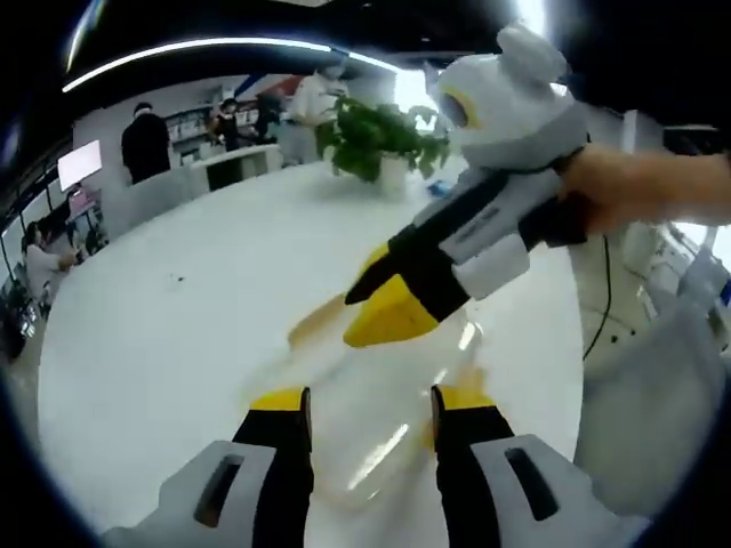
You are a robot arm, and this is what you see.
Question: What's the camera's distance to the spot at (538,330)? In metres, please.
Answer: 0.257 metres

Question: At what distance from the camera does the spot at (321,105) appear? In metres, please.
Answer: 1.155 metres

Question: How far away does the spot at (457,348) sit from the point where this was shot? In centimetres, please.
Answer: 24.3 centimetres

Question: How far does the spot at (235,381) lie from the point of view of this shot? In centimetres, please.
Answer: 20.0 centimetres

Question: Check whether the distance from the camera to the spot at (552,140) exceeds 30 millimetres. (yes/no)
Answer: Yes

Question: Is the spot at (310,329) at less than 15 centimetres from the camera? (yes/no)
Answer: No

